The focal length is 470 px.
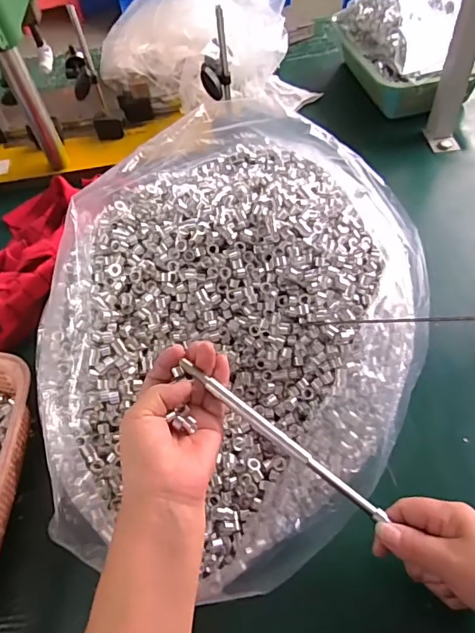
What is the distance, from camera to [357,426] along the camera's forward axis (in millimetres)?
435

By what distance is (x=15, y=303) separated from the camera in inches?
20.80

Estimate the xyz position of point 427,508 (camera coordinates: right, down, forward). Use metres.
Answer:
(0.149, 0.151, 0.373)

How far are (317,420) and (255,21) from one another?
0.64 metres

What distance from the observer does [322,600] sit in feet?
1.29

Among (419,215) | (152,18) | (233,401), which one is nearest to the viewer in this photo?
(233,401)

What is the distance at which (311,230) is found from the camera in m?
0.49

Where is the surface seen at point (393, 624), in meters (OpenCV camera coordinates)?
(0.125, 0.247, 0.380)

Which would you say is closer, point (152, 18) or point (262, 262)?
point (262, 262)

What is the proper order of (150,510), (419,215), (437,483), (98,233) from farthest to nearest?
(419,215) > (98,233) > (437,483) > (150,510)

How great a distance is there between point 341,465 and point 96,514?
219 millimetres

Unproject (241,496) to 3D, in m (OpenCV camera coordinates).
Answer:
(0.004, 0.164, 0.433)

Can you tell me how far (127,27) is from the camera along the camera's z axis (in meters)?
0.75

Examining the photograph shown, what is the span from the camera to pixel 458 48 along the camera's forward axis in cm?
61.9

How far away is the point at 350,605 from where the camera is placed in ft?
1.28

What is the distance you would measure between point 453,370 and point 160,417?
32.3cm

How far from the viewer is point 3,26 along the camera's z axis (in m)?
0.56

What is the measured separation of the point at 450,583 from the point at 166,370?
0.27 metres

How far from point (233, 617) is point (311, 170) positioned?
488mm

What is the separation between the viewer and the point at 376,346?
0.45m

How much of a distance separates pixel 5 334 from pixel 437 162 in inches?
25.62

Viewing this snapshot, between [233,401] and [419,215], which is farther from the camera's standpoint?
[419,215]
